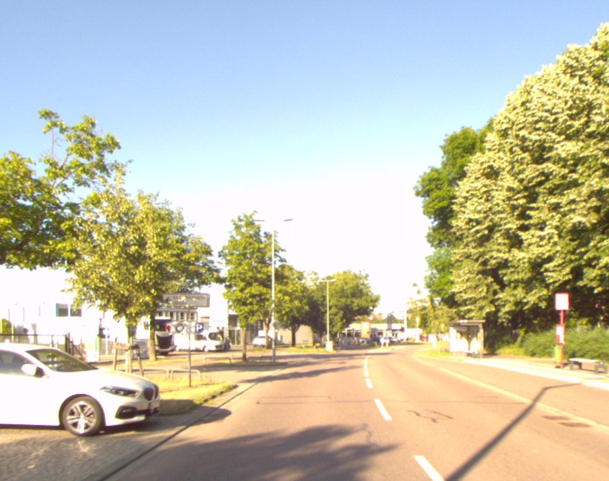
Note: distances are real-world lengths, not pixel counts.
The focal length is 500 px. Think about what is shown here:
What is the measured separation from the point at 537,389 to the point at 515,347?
21.1 metres

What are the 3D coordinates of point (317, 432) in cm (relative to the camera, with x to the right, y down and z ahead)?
(25, 345, 857)

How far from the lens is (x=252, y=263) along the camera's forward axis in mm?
30434

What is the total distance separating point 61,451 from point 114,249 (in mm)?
6663

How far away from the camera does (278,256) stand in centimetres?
3419

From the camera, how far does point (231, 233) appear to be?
32.5 meters

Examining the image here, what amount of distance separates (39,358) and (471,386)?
12.5 metres

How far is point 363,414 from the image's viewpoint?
10244 millimetres

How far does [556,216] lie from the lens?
24.0 metres

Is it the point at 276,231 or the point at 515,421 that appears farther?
the point at 276,231

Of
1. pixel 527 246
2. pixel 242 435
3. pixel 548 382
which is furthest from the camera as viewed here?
pixel 527 246

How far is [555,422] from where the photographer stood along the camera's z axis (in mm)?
9524

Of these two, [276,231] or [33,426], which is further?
[276,231]

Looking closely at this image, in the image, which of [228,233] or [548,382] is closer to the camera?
[548,382]

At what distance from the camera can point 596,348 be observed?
21791 mm

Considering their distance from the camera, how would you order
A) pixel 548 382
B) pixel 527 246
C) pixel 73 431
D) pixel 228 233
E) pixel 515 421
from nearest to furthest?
1. pixel 73 431
2. pixel 515 421
3. pixel 548 382
4. pixel 527 246
5. pixel 228 233

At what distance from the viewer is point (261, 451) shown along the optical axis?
7192 mm

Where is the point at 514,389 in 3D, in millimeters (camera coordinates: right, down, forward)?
(6355, 4431, 14188)

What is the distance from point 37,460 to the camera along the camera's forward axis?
6.69 meters

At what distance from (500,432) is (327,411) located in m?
3.99

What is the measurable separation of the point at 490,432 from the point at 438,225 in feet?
121

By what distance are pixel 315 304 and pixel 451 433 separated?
2193 inches

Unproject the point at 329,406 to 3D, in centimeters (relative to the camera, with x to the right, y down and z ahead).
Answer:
(63, 399, 1164)
